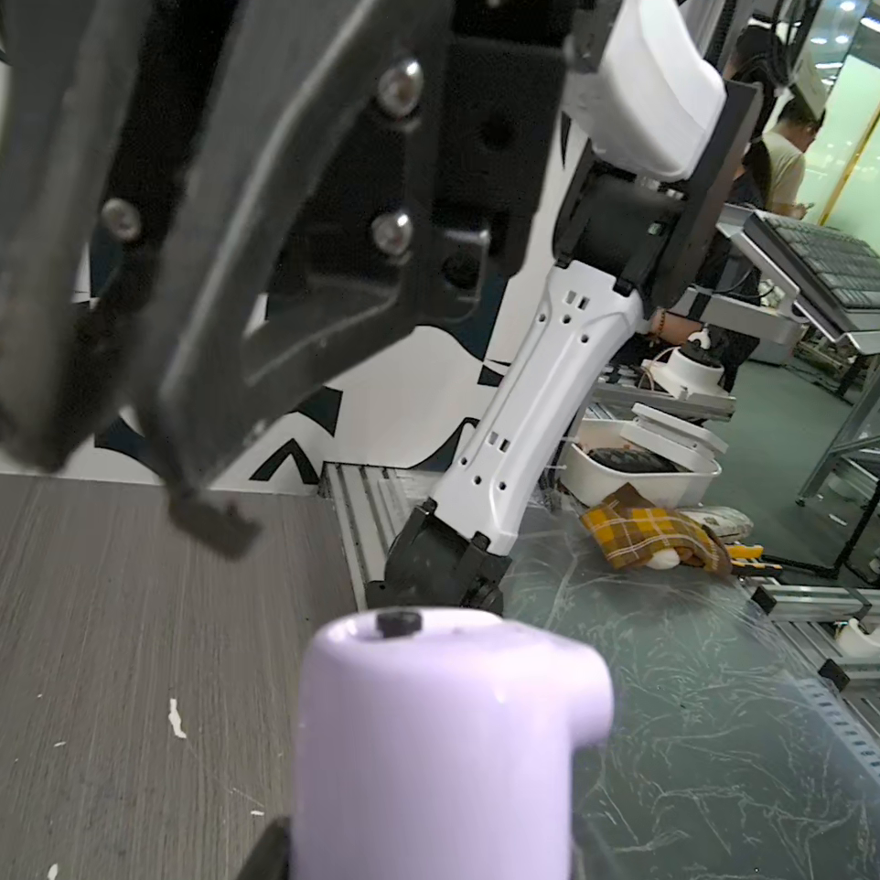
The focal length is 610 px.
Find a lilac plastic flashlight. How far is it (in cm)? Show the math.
Location: (452, 704)
Edges: (293, 840), (572, 849)
Apparent size = sqrt((572 - 293)^2 + (849 - 840)^2) = 279 px
Real size: about 3.1 cm
Depth = focal length * real size / apparent size = 610 * 3.1 / 279 = 6.8 cm
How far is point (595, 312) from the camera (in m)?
0.40
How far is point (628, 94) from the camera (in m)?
0.30
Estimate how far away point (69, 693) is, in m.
0.44
